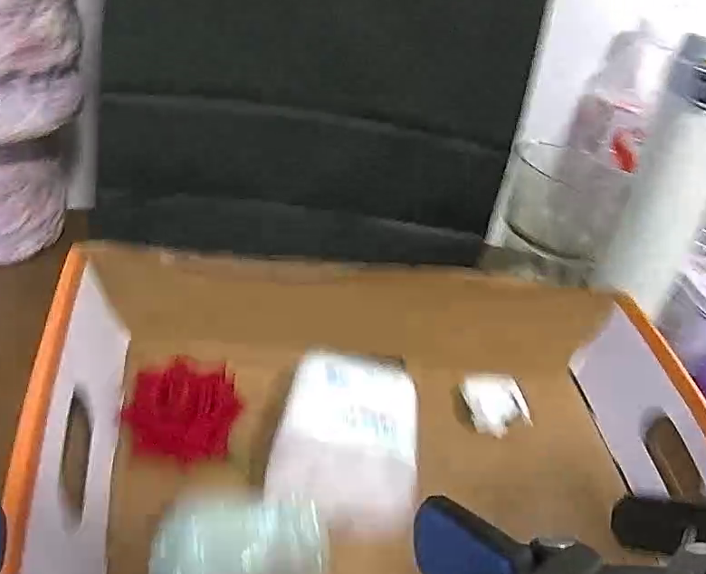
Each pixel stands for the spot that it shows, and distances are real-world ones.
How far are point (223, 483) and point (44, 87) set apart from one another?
252 millimetres

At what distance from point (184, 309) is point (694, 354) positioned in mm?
369

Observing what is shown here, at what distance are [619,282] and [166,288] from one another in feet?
1.058

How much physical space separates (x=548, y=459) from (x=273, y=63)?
27.2cm

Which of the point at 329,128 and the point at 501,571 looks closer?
the point at 501,571

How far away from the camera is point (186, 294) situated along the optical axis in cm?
35.2

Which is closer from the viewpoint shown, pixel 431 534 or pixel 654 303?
pixel 431 534

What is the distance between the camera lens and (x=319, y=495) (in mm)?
278

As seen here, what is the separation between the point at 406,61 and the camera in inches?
14.88

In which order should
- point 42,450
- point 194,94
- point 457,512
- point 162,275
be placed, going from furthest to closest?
point 194,94
point 162,275
point 42,450
point 457,512

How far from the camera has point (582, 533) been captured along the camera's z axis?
32.7 centimetres

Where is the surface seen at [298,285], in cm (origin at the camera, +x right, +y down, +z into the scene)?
(-2.9, -0.1, 36.0)

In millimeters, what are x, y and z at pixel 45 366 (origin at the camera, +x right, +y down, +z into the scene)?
(-121, 31, 248)

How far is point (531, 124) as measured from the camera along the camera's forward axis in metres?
0.529

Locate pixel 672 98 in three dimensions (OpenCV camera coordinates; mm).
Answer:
(219, -126, 407)

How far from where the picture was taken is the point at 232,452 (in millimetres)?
322

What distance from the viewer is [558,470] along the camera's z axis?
36.2 cm

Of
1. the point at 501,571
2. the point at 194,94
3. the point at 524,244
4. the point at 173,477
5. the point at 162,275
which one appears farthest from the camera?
the point at 524,244

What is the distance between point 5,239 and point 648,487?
1.399 feet

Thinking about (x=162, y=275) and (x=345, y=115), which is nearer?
(x=162, y=275)

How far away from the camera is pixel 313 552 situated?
0.228 m

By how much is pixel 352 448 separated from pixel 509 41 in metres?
0.246

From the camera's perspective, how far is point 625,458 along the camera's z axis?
37.1 centimetres
